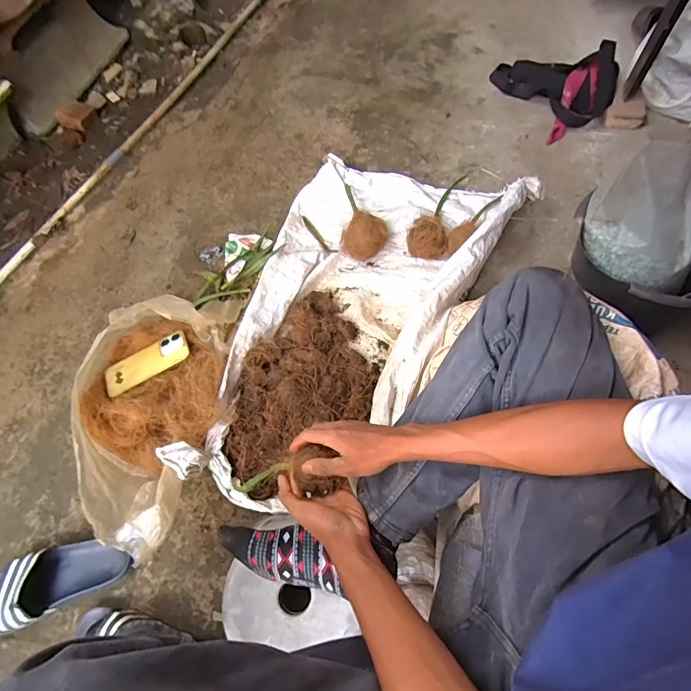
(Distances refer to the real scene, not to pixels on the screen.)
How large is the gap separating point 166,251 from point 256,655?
2.998 ft

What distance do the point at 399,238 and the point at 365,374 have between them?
37.7cm

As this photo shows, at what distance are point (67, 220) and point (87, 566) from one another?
0.845m

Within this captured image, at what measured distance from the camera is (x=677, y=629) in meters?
0.276

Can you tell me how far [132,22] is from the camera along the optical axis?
1.322 metres

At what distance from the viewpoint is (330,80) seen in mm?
1282

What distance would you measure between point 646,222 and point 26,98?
149.8cm

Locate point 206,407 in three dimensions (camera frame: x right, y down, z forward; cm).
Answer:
(-24.0, 10.7, 72.2)

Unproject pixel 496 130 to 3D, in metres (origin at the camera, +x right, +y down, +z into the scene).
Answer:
(0.405, -0.578, 1.123)

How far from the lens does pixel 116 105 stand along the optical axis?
1.263 metres

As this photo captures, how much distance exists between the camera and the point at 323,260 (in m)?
0.960

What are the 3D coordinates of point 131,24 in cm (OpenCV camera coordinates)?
(-67.7, -101.8, 132.4)

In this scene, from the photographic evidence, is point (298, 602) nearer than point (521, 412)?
No

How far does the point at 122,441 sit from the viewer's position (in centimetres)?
70.8

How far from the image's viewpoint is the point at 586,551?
1.308 ft

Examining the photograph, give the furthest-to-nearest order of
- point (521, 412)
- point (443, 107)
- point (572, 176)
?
point (443, 107) > point (572, 176) > point (521, 412)

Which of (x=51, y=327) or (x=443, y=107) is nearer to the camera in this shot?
(x=51, y=327)

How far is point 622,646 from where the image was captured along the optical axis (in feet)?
0.985

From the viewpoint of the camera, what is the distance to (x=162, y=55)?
4.351ft

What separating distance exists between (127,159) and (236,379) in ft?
2.692

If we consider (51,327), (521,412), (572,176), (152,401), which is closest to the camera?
(521,412)

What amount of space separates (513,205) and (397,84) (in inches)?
25.49
